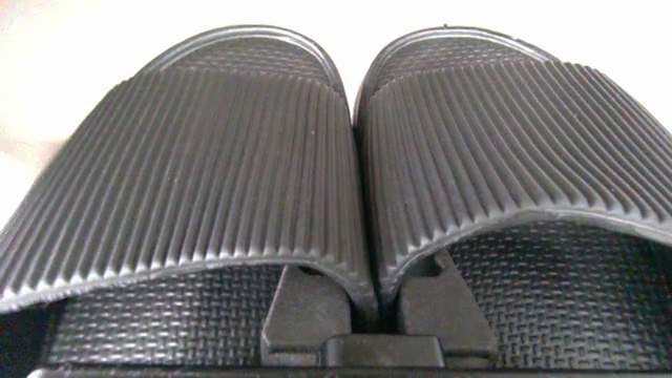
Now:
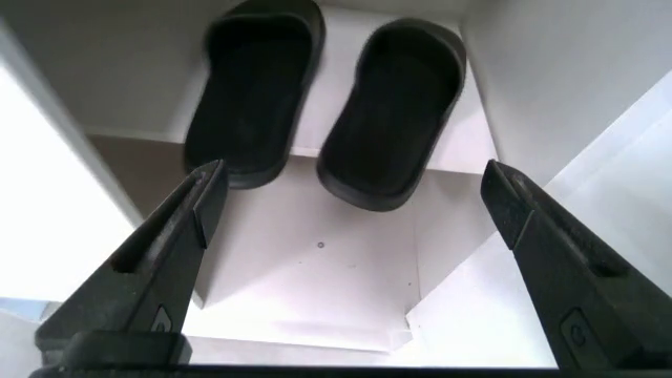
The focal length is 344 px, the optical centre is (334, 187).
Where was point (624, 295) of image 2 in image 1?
on the gripper
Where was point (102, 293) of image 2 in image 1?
on the gripper
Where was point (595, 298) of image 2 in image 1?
on the gripper
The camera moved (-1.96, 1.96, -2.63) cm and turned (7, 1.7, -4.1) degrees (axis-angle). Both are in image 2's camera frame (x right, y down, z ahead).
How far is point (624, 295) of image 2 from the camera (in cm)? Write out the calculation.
Match in image 1: it moves with the camera, so can't triangulate
Depth ≈ 7.3 cm
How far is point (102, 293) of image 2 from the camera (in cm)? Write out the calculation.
Match in image 1: it moves with the camera, so can't triangulate
Depth ≈ 6.9 cm
